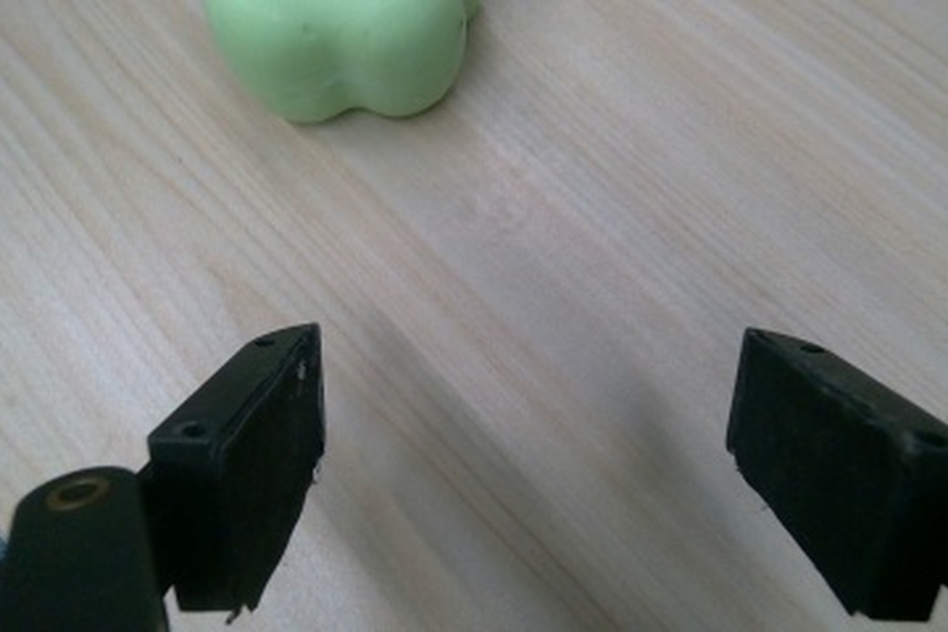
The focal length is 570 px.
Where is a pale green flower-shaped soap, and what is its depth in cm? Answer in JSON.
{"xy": [325, 56], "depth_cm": 11.4}
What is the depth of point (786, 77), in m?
0.138
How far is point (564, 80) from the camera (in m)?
0.140
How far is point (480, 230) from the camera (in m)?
0.132
